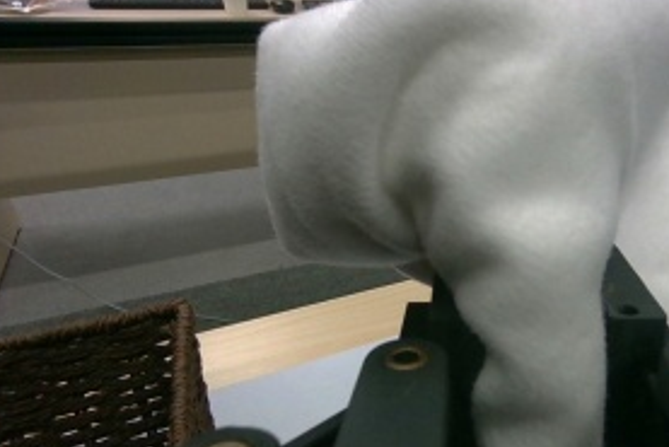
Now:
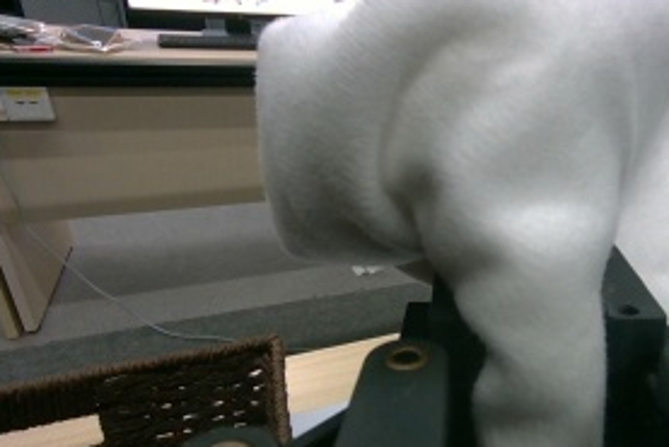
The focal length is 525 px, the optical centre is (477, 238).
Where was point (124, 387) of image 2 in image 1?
[5, 366]
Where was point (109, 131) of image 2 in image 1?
[43, 101]
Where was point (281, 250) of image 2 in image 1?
[245, 221]
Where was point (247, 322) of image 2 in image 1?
[212, 296]
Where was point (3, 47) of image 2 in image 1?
out of view
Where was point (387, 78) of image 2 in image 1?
moved
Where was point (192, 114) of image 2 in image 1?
[133, 81]
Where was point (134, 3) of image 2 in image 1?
out of view
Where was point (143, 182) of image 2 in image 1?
[87, 155]
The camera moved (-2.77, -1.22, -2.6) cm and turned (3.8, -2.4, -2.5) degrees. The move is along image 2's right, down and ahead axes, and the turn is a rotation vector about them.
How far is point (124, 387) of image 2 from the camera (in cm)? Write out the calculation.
In image 1: (5, 366)
Lens distortion: small
With the camera's turn undone = (5, 366) rotated by (-3.8, 2.4, 2.5) degrees = (30, 378)
Disparity in x = 30 - 124 = -94 px
Pixels from centre = 30 - 477 = -447 px
Depth = (focal length × move right - pixels from centre × move ahead) / disparity = (525 × (-2.77) - (-447) × (-2.6)) / (-94) = (-1454.25 - 1162.2) / (-94) = -2616.45 / (-94) = 27.8 cm
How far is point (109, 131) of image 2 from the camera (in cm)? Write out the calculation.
In image 1: (43, 101)
Lens distortion: small
With the camera's turn undone = (43, 101) rotated by (-3.8, 2.4, 2.5) degrees = (90, 124)
Disparity in x = 90 - 109 = -19 px
Pixels from centre = 90 - 477 = -387 px
Depth = (focal length × move right - pixels from centre × move ahead) / disparity = (525 × (-2.77) - (-387) × (-2.6)) / (-19) = (-1454.25 - 1006.2) / (-19) = -2460.45 / (-19) = 129.5 cm
